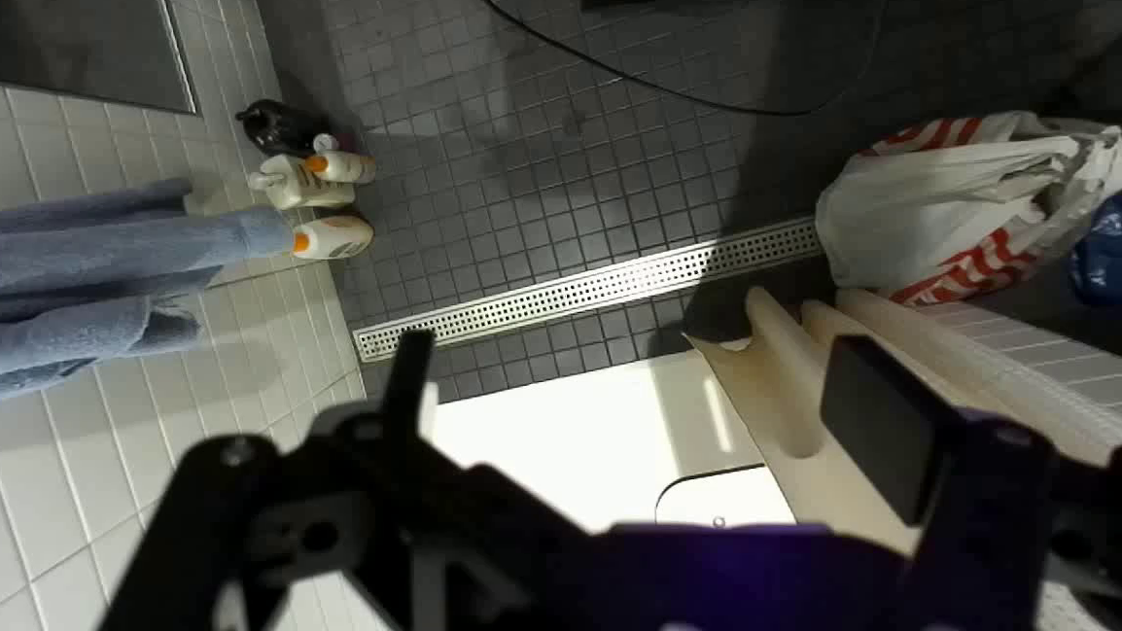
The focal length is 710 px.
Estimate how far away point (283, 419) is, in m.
1.185
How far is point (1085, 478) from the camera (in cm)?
11.3
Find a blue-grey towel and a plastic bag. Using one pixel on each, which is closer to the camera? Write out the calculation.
Blue-grey towel: pixel (26, 292), depth ≈ 62.2 cm
Plastic bag: pixel (964, 201), depth ≈ 106.1 cm
Comparison: 62.2 < 106.1
Closer to the camera: blue-grey towel
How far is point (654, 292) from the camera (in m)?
1.352
